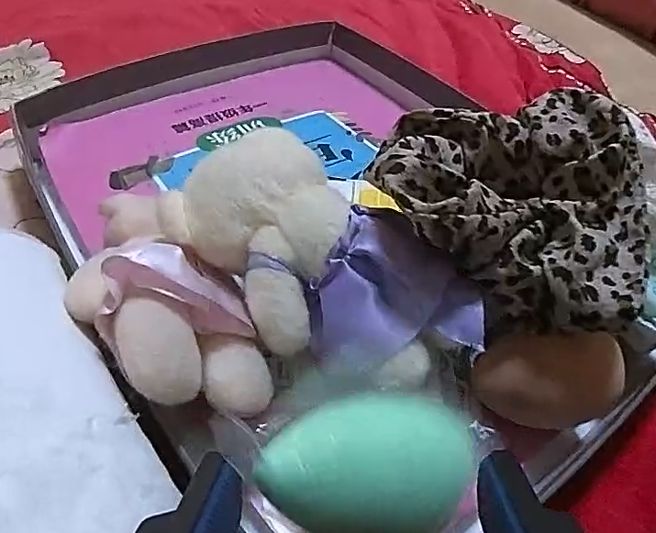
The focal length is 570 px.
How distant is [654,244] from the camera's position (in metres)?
0.187

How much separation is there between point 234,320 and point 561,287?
9.8 centimetres

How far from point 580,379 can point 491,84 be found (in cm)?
26.1

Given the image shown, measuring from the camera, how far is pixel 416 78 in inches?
13.27

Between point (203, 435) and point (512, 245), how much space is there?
0.108 meters

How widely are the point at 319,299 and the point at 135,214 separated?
75 mm

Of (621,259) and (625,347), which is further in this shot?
(625,347)

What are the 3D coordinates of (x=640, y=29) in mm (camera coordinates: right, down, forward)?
(364, -292, 554)

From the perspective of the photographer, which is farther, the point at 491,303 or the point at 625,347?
the point at 625,347

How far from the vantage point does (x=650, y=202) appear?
190 millimetres

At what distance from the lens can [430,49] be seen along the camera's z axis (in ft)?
1.374

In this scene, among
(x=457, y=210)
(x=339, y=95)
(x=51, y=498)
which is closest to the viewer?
(x=51, y=498)

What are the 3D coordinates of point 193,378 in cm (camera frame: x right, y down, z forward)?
(-3.7, 3.0, 14.8)

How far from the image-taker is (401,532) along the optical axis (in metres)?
0.113

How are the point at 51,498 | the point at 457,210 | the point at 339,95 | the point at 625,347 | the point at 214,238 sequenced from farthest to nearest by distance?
the point at 339,95, the point at 625,347, the point at 214,238, the point at 457,210, the point at 51,498

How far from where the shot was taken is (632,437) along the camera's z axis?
0.613 ft

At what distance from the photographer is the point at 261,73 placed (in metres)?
0.363

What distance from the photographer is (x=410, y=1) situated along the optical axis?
50.4cm

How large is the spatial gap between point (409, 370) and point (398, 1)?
0.448 meters

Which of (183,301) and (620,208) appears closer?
(183,301)

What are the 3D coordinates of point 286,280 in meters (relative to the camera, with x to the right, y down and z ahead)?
(-0.012, 0.004, 0.169)

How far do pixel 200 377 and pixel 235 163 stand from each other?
0.074 metres

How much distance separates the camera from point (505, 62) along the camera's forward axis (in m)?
0.411
